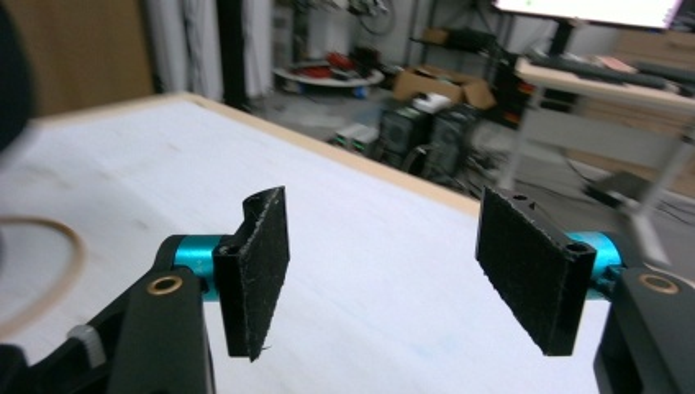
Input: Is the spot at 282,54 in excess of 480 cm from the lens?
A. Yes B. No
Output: B. No
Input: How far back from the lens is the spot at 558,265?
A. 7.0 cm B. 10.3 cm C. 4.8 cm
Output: A. 7.0 cm
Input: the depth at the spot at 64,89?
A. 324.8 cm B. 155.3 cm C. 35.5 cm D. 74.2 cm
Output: B. 155.3 cm
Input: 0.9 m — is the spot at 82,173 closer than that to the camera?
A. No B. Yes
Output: B. Yes
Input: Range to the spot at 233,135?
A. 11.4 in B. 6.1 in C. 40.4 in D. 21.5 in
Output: D. 21.5 in
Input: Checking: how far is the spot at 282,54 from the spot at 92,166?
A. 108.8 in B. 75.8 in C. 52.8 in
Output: A. 108.8 in
